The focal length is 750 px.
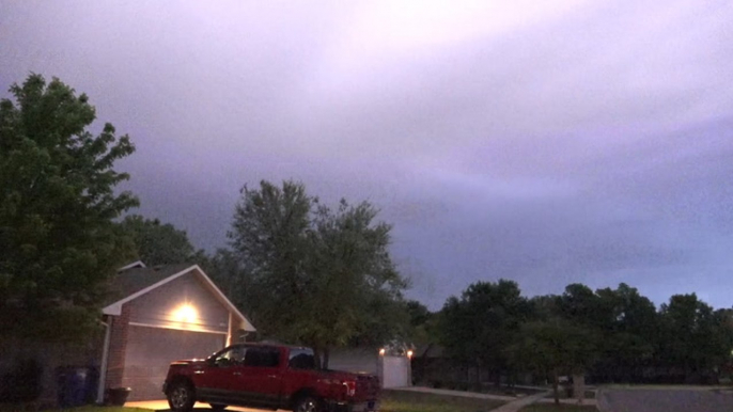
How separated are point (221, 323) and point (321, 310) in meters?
5.59

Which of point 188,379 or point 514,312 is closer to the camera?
point 188,379

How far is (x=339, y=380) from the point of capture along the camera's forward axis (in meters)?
18.6

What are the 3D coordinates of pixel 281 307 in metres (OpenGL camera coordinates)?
(-3.84, -4.62, -33.78)

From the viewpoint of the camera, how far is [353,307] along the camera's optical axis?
33.0 metres

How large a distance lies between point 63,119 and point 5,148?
155 cm

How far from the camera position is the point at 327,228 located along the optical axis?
3450cm

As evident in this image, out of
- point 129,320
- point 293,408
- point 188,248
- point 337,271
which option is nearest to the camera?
point 293,408

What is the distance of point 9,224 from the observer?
17250mm

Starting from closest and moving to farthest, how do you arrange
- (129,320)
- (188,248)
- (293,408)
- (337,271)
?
(293,408) → (129,320) → (337,271) → (188,248)

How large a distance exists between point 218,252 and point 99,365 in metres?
12.4

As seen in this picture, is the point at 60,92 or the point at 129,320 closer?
the point at 60,92

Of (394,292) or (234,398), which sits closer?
(234,398)

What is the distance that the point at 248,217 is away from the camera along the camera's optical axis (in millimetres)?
34812

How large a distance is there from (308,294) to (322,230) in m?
3.06

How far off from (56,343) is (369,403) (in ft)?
27.9

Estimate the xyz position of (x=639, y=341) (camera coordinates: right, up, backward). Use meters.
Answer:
(29.06, -14.39, -79.50)

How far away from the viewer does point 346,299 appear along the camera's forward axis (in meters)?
32.9

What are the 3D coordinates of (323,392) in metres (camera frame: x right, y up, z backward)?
(-1.08, -4.67, -18.72)

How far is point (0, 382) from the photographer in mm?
21156

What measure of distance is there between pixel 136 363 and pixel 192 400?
5.97 metres

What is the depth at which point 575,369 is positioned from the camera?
116 feet

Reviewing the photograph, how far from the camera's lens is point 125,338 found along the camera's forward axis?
23.8 meters
